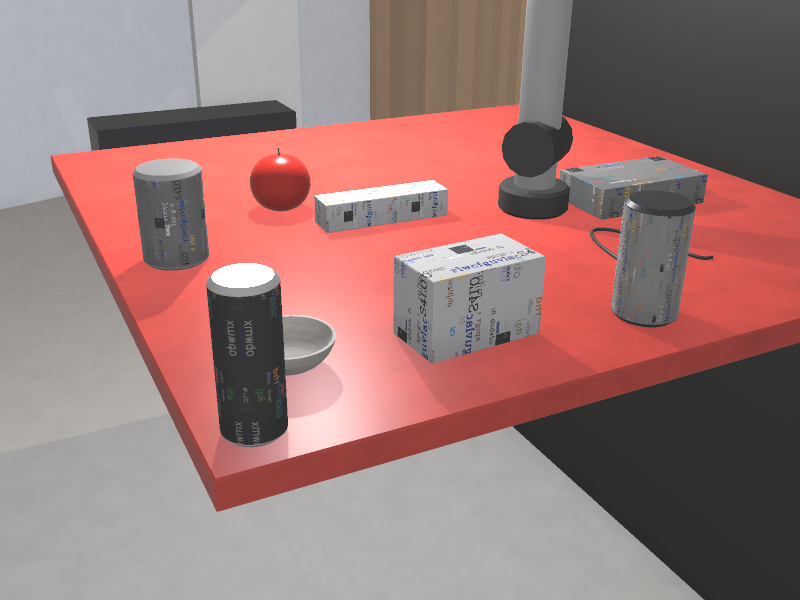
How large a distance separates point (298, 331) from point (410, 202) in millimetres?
361

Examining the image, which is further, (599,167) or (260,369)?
(599,167)

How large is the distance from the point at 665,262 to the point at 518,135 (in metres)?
0.34

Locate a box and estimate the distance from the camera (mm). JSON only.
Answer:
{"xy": [467, 296], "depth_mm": 774}

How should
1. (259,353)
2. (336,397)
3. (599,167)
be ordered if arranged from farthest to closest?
(599,167) → (336,397) → (259,353)

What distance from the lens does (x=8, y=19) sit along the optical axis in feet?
10.55

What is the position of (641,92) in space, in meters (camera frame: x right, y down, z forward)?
(0.408, -0.351, 1.463)

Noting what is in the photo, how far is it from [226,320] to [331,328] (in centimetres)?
17.8

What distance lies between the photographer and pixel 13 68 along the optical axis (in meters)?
3.28

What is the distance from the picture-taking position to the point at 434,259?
795mm

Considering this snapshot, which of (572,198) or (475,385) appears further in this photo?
(572,198)

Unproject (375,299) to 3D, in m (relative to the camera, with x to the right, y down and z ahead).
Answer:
(-0.026, -0.001, 0.906)

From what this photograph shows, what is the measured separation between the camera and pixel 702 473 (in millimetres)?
1502

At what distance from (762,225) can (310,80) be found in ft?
11.25

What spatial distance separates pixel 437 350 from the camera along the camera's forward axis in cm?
78.0

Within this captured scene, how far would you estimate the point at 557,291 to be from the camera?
0.93 metres

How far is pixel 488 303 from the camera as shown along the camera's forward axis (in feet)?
2.59

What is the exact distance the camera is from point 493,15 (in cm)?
383.9
